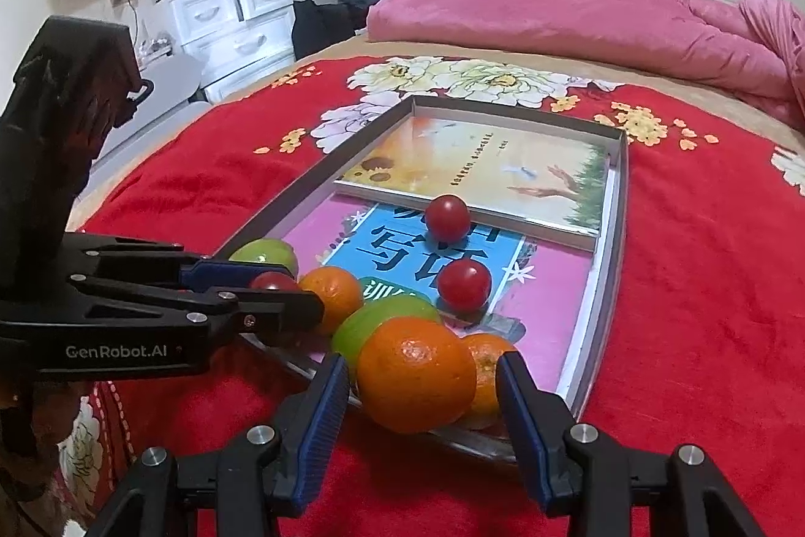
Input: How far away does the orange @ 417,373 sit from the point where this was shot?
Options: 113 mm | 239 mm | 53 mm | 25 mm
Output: 113 mm
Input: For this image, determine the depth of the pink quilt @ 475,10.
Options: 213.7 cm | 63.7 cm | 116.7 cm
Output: 63.7 cm
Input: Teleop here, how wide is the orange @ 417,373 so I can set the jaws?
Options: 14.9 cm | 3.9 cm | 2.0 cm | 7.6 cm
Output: 3.9 cm
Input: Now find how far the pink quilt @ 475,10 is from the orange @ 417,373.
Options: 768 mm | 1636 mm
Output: 768 mm
